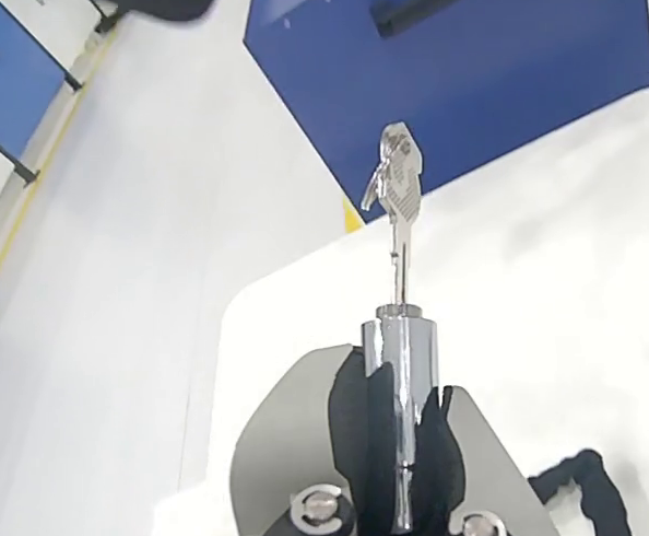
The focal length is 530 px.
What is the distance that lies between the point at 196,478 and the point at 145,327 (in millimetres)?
809

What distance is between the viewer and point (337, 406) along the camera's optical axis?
0.109 metres

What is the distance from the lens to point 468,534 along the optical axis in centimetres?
8.0

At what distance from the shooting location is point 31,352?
2.492m

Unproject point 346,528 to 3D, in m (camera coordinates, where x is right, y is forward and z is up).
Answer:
(0.003, 0.084, -0.044)

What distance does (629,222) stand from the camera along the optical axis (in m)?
0.459

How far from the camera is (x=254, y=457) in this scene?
0.099 metres

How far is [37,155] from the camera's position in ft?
14.533

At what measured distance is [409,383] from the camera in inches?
4.62

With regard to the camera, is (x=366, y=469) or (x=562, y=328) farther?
(x=562, y=328)

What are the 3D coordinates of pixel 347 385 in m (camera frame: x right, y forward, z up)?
(0.005, 0.116, -0.026)

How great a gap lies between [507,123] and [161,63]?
405.5 centimetres

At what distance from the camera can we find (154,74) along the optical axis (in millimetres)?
4199

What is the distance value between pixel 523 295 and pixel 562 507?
0.671 ft

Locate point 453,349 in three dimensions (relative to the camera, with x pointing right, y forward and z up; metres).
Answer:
(0.118, 0.474, -0.072)

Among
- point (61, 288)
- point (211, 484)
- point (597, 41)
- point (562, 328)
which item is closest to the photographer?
point (562, 328)

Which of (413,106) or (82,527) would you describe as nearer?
(413,106)

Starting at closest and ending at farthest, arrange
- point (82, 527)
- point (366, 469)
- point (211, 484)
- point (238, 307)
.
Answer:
1. point (366, 469)
2. point (211, 484)
3. point (238, 307)
4. point (82, 527)

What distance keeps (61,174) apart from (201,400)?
288.0 centimetres

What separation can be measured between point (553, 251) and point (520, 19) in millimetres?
265

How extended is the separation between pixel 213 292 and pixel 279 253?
28.3cm

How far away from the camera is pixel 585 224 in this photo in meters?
0.487

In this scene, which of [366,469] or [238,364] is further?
[238,364]
